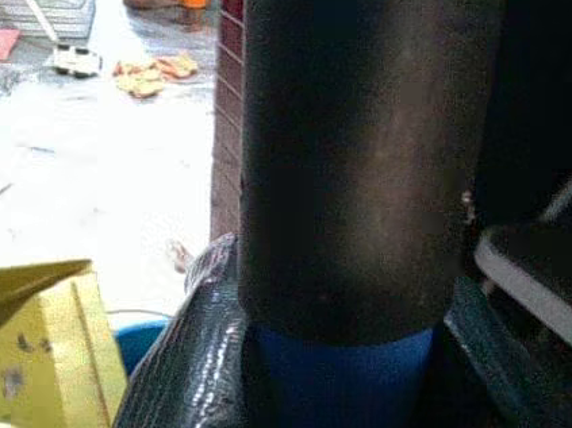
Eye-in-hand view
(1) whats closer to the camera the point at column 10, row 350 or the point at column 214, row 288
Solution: point at column 214, row 288
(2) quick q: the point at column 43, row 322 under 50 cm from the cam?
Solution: no
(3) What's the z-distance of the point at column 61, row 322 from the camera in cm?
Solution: 70.6
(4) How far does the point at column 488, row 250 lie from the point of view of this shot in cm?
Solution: 85.1
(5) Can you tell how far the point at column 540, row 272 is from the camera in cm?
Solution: 78.7
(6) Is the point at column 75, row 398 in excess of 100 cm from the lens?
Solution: no
